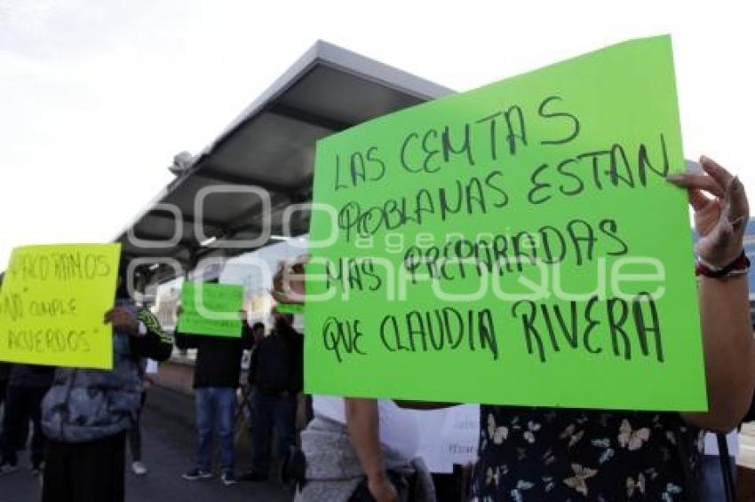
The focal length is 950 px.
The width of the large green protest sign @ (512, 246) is 2 feet.
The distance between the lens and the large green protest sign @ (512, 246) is 5 feet.
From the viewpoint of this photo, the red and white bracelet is 4 feet away.
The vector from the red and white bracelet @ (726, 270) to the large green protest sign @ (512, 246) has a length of 1 foot.
